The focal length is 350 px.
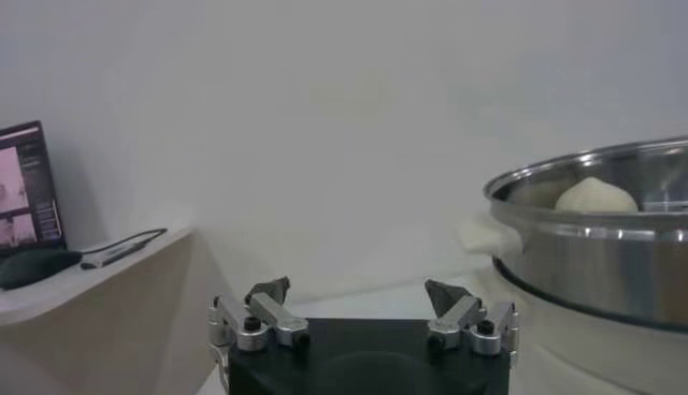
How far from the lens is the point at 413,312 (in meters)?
0.59

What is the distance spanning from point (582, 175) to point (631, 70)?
0.32m

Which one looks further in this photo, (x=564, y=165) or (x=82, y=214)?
(x=82, y=214)

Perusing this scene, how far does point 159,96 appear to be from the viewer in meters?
0.69

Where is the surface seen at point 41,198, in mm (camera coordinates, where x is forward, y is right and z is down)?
(673, -586, -2)

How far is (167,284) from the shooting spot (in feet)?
2.50

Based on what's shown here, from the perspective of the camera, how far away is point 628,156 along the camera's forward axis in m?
0.40

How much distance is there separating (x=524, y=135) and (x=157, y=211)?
0.73 meters

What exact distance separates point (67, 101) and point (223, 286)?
1.622ft

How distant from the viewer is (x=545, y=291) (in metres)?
0.28

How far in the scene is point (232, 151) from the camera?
0.69 m

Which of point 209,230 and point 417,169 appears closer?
point 417,169

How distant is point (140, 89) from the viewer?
69.3 cm

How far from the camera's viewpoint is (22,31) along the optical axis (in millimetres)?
701

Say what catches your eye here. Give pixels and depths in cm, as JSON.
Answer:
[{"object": "baozi", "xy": [595, 196], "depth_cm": 37.6}]

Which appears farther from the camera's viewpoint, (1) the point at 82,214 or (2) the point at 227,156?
(1) the point at 82,214

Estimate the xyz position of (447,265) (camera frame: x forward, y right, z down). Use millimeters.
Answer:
(685, 198, 129)

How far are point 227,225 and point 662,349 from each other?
0.67 metres
